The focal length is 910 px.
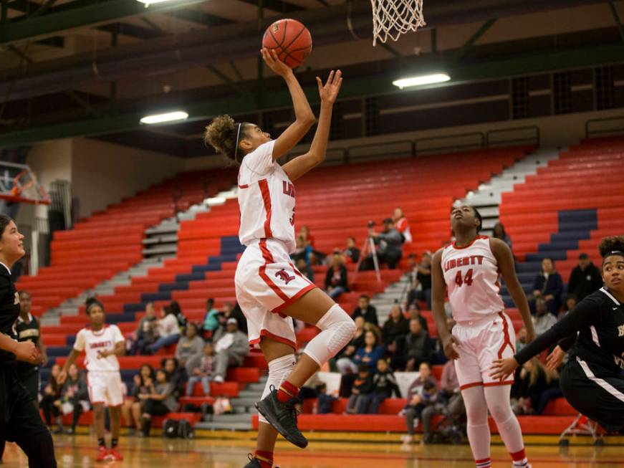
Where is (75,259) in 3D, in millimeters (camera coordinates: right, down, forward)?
(-6093, 665, 23415)

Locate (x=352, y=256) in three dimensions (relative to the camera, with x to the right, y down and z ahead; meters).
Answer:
(0.80, 0.44, 17.84)

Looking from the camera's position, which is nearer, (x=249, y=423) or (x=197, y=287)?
(x=249, y=423)

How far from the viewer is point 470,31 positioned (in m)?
22.8

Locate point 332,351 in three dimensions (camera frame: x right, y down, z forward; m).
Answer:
(0.12, 0.67, 5.16)

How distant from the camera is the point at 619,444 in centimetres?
1173

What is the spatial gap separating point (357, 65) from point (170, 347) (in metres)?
10.5

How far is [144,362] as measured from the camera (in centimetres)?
1697

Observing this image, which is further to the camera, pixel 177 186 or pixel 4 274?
pixel 177 186

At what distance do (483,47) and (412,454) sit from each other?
1363 cm

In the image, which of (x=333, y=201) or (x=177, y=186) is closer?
(x=333, y=201)

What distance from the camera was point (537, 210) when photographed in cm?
1840

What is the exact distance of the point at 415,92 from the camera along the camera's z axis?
24269mm

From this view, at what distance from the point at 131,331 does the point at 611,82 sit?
12801mm

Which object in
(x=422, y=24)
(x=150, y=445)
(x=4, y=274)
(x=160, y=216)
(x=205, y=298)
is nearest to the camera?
(x=4, y=274)

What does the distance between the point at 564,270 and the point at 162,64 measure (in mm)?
7928

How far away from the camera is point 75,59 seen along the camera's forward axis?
17.2 m

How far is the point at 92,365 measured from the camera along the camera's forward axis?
1154 centimetres

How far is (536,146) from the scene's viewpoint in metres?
22.4

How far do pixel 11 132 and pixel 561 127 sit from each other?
531 inches

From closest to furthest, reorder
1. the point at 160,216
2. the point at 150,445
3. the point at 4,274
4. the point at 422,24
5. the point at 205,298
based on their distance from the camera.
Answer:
the point at 4,274 → the point at 422,24 → the point at 150,445 → the point at 205,298 → the point at 160,216

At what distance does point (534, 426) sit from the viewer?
12.2 m

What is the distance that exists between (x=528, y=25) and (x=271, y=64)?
18051 millimetres
